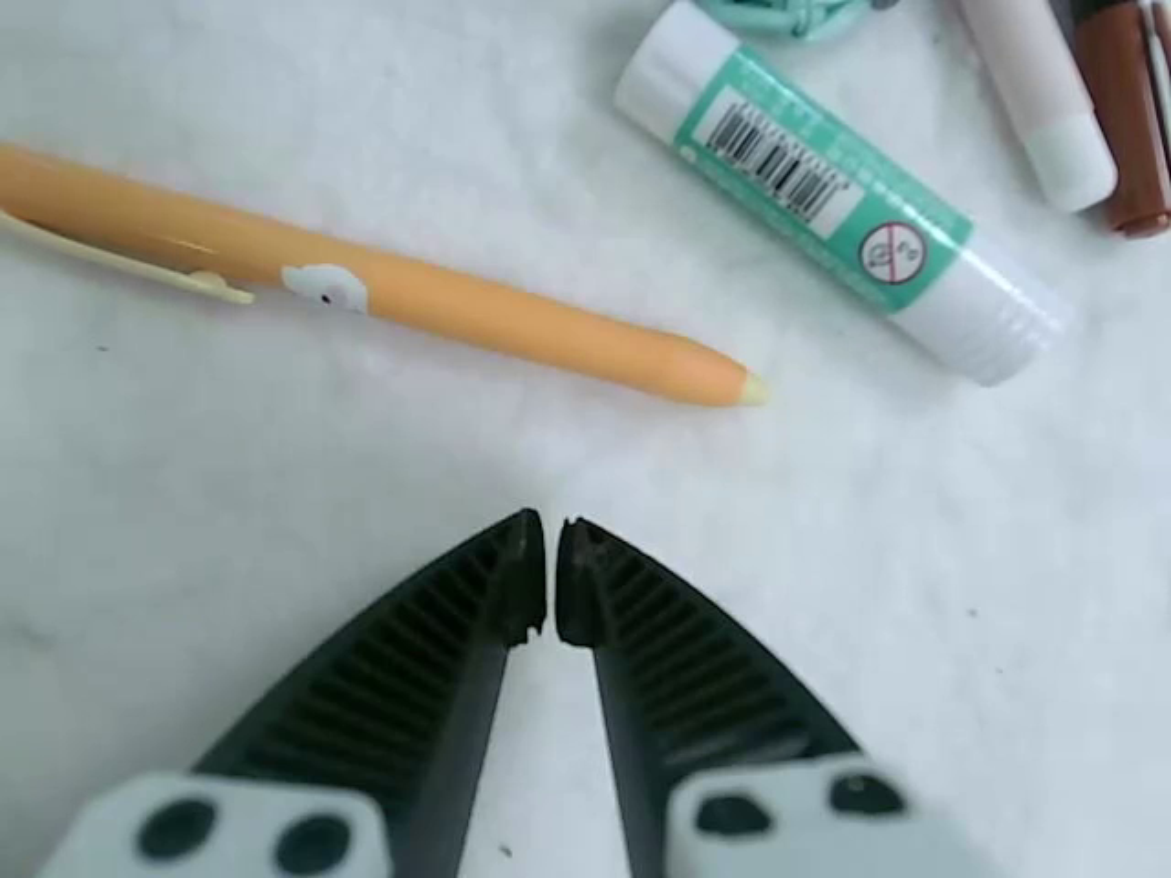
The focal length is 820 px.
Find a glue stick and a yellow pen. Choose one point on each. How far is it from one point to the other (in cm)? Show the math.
Glue stick: pixel (842, 192), depth ≈ 14.3 cm
Yellow pen: pixel (368, 278), depth ≈ 13.2 cm
Offset in the image plane ≈ 8.1 cm
Depth offset = 14.3 - 13.2 = 1.1 cm
Straight-line distance = sqrt(offset in the image plane^2 + depth offset^2) = sqrt(8.1^2 + 1.1^2) = 8.2 cm
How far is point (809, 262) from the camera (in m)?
0.157
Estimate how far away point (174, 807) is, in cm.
7.5
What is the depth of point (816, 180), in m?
0.143
